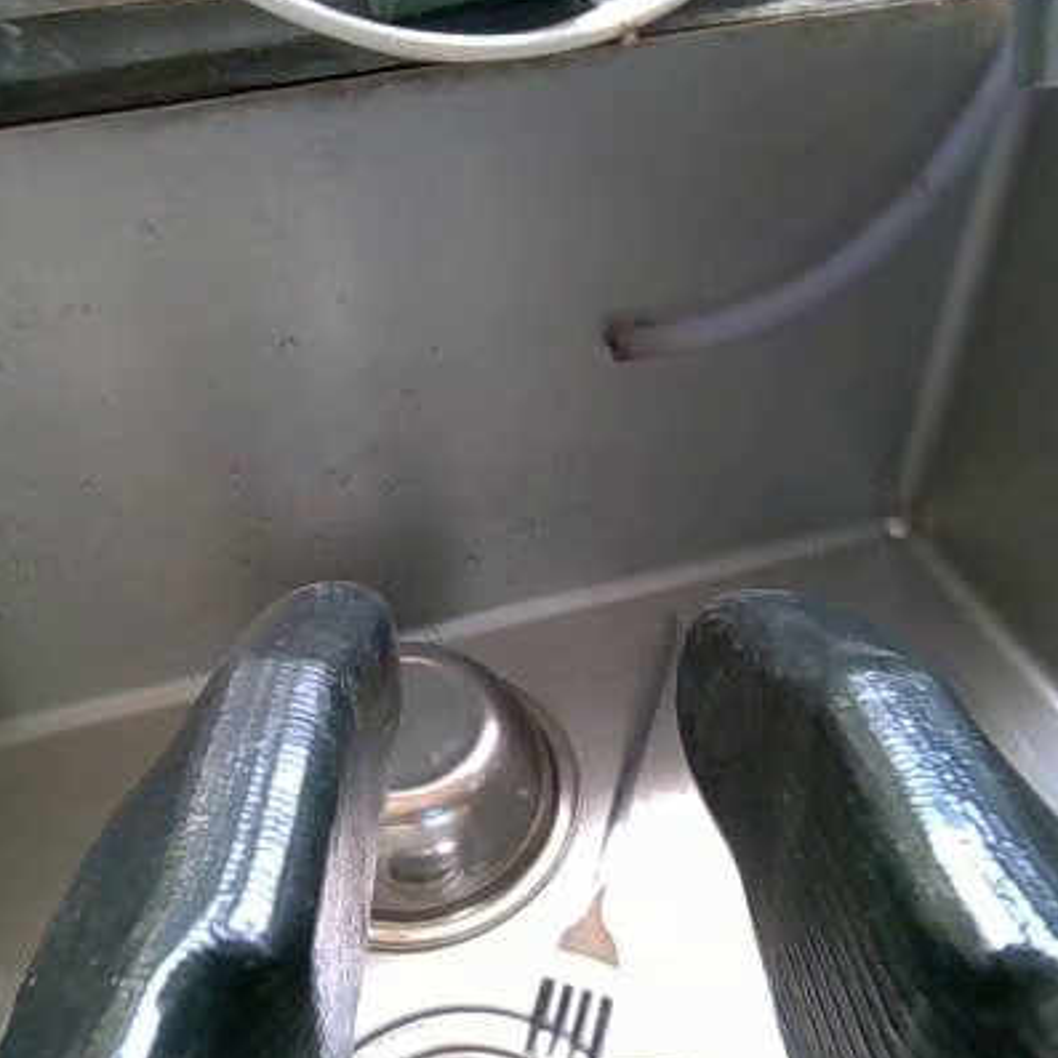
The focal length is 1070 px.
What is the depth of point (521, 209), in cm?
33.7
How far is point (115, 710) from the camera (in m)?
0.418
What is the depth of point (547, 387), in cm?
38.3
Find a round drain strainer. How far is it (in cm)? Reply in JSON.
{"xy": [478, 814], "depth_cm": 35.3}
